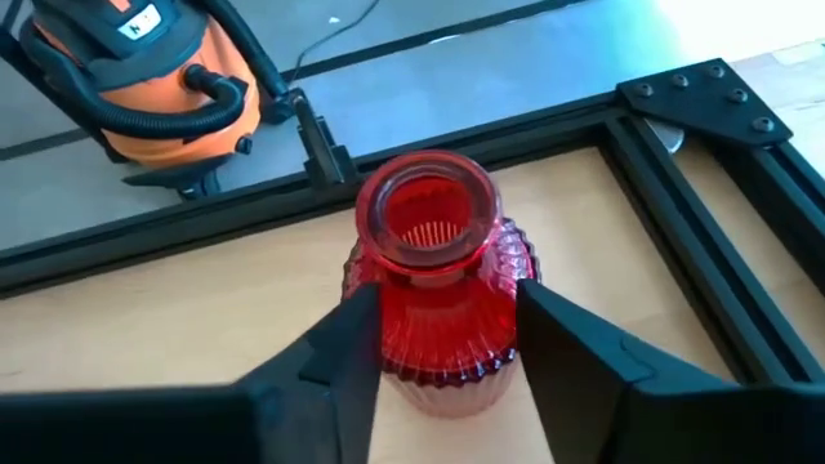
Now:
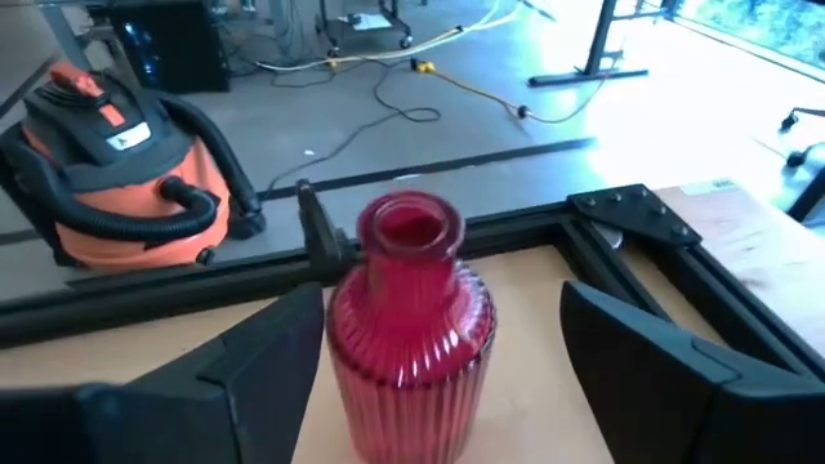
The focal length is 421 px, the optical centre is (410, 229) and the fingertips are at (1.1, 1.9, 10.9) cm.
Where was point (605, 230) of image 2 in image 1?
[661, 128]
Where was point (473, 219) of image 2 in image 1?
[500, 123]
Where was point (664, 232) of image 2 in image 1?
[740, 128]
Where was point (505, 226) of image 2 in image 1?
[536, 130]
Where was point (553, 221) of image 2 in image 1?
[596, 119]
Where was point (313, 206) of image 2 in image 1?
[309, 123]
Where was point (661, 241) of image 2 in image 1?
[735, 140]
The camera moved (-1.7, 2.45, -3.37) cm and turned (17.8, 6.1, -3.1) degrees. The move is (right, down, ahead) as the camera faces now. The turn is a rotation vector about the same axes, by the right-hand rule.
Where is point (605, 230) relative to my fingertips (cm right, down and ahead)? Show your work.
Match in image 1: (661, 128)
Lens distortion: small
Corrected for the turn = (661, 128) rotated by (-17.8, -6.1, 3.1) degrees = (601, 274)
Shift in y = 274 − 230 = 44 px
Pixels from centre = 274 − 229 = 45 px
Depth = (focal length × move down − pixels from centre × move ahead) / shift = (421 × 2.45 − 45 × (-3.37)) / 44 = (1031.45 − (-151.65)) / 44 = 1183.1 / 44 = 26.9 cm
Right of the camera = (x − centre x) × depth / focal length = (605 − 410) × 26.9 / 421 = 12.5 cm
Down from the camera = (y − centre y) × depth / focal length = (230 − 229) × 26.9 / 421 = 0.1 cm
From the fingertips = (right, down, depth) − fingertips = (12.5, 0.1, 26.9) − (1.1, 1.9, 10.9) = (11.4, -1.8, 16.0) cm
Between the fingers? no
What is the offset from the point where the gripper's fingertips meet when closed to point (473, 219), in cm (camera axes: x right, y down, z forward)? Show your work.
Match in image 1: (500, 123)
Lens distortion: small
Corrected for the turn = (500, 123) rotated by (-17.8, -6.1, 3.1) degrees = (454, 260)
Shift in y = 260 − 219 = 41 px
Pixels from centre = 260 − 229 = 31 px
Depth = (focal length × move down − pixels from centre × move ahead) / shift = (421 × 2.45 − 31 × (-3.37)) / 41 = (1031.45 − (-104.47)) / 41 = 1135.92 / 41 = 27.7 cm
Right of the camera = (x − centre x) × depth / focal length = (473 − 410) × 27.7 / 421 = 4.1 cm
Down from the camera = (y − centre y) × depth / focal length = (219 − 229) × 27.7 / 421 = -0.7 cm
From the fingertips = (right, down, depth) − fingertips = (4.1, -0.7, 27.7) − (1.1, 1.9, 10.9) = (3.0, -2.6, 16.8) cm
Between the fingers? no
